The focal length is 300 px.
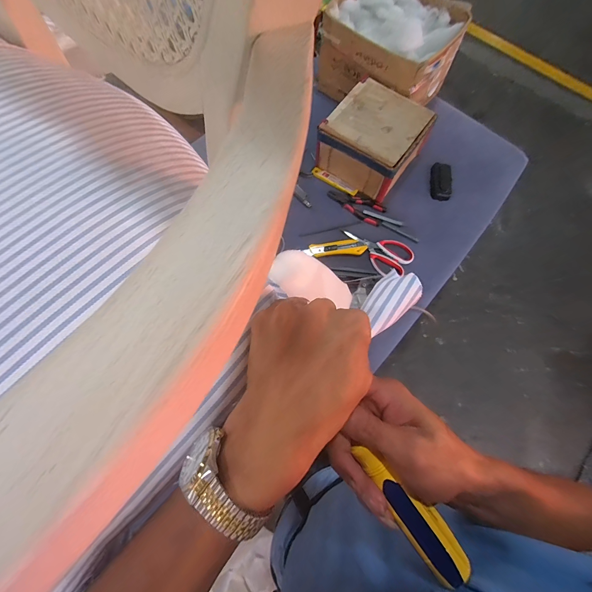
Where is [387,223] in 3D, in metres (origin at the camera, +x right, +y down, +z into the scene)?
(0.234, -0.185, 0.780)

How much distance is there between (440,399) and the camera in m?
1.39

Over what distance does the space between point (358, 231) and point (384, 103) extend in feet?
1.08

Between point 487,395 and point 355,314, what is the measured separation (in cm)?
151.5

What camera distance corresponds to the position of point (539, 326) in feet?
4.97

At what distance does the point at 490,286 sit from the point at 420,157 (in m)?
0.97

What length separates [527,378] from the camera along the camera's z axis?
4.587ft

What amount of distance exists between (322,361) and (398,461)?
94 mm

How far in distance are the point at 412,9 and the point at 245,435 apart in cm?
110.9

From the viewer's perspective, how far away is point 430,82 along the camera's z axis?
0.81 meters

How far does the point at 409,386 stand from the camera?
1390mm

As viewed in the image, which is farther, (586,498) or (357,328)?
(586,498)

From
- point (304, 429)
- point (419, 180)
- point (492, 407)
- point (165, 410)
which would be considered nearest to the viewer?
point (304, 429)

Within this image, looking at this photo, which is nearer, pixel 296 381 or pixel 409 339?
pixel 296 381

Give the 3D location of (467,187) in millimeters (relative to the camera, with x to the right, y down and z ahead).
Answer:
(457, -288, 809)

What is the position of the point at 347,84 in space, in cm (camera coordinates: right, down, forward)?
(14.7, -60.5, 86.7)

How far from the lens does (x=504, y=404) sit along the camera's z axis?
1.36 m

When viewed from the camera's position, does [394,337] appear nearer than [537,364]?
Yes

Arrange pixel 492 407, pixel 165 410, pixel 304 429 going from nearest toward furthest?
pixel 304 429 < pixel 165 410 < pixel 492 407

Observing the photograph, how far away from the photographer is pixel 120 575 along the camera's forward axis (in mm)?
174

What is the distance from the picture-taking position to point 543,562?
214mm

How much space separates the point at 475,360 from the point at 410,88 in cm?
118.5

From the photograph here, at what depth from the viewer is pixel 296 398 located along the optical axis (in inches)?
6.84
